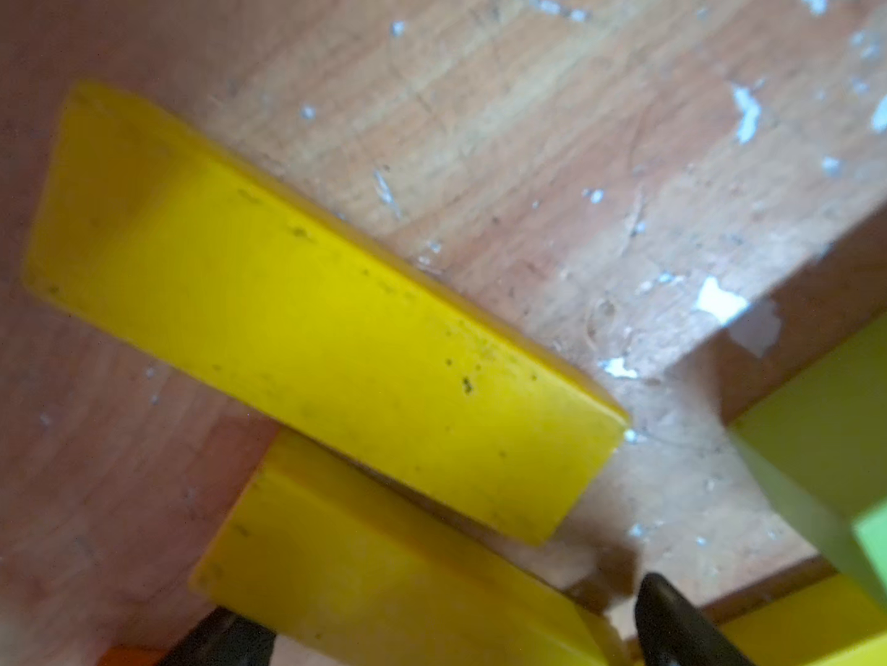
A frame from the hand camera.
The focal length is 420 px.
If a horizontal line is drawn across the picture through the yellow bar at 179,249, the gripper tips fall below it.
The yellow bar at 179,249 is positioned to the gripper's left.
